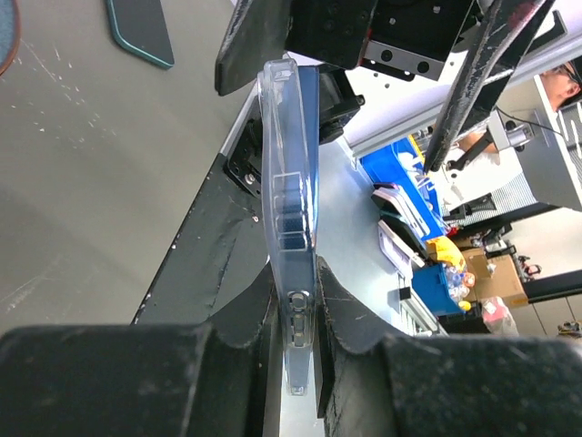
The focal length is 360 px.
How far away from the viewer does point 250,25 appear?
0.137 meters

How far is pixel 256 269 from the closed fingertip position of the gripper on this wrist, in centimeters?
26.3

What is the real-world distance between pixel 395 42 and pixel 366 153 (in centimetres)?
65.0

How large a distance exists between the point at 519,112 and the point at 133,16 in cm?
86.5

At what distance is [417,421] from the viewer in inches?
1.15

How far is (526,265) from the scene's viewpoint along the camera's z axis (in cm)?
439.6

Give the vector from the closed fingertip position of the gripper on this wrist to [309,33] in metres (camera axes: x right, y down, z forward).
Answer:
(0.006, -0.117, 0.037)

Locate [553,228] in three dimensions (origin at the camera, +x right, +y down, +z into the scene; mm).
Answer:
(3089, 118, 4214)

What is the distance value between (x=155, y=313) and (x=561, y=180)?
0.990 meters

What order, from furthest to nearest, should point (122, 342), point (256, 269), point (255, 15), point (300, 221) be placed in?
point (256, 269) > point (255, 15) > point (300, 221) > point (122, 342)

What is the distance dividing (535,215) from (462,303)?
8.261 feet

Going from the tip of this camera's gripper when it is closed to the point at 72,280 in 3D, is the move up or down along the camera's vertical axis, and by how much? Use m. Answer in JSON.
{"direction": "down", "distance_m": 0.024}

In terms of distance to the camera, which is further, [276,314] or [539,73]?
[539,73]

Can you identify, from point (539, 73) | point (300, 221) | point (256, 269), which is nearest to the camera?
point (300, 221)

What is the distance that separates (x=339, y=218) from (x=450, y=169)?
89.0 centimetres

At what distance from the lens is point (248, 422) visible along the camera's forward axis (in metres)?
0.065

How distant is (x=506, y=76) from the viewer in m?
0.160

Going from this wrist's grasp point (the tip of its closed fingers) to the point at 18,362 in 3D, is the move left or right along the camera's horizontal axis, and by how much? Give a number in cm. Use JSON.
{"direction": "left", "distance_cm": 2.7}

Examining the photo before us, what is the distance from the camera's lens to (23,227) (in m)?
0.231

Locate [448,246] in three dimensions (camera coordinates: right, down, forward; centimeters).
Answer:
(119.3, 21.2, 275.9)

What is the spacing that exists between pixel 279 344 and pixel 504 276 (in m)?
4.262

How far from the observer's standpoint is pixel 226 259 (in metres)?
0.374

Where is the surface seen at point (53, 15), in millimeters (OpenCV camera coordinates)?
(-210, -177, 305)

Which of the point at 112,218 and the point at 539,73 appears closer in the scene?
the point at 112,218

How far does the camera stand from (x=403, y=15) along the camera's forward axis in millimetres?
180

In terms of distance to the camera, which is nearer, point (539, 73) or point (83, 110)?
point (83, 110)

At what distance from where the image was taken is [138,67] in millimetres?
368
